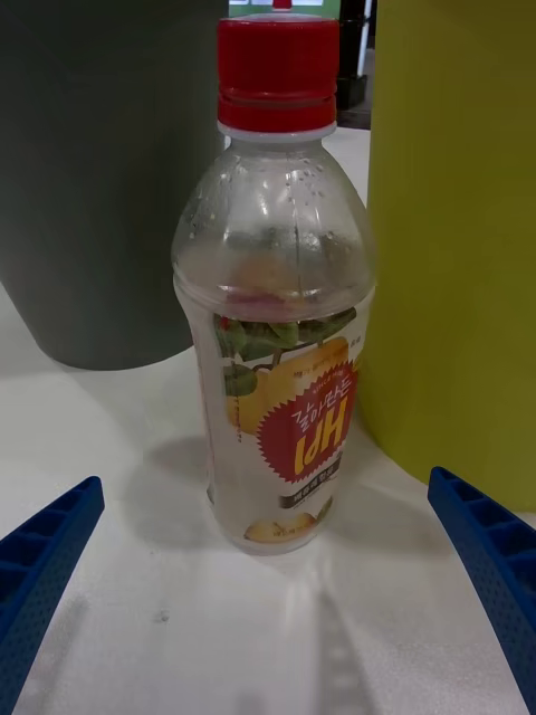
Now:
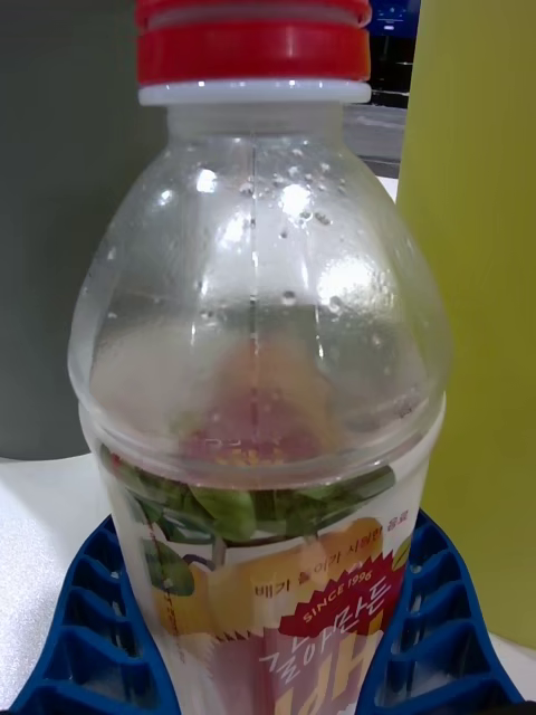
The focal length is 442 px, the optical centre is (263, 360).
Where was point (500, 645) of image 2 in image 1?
hidden
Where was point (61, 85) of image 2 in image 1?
[122, 75]
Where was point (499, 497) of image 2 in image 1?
[437, 373]
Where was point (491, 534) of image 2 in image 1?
[435, 405]
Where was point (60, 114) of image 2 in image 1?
[121, 96]
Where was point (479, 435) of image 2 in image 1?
[420, 325]
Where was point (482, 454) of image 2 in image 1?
[423, 340]
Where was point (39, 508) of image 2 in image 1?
[106, 402]
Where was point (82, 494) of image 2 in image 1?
[137, 393]
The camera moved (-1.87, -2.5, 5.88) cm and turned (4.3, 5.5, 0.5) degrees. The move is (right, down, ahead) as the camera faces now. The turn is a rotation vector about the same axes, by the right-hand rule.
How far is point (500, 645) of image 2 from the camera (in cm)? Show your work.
Match in image 1: hidden, so can't triangulate
Estimated depth ≈ 17.8 cm
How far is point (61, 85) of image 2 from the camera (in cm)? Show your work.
Match in image 1: (122, 75)
Lens distortion: too large to triangulate
Estimated depth ≈ 14.3 cm
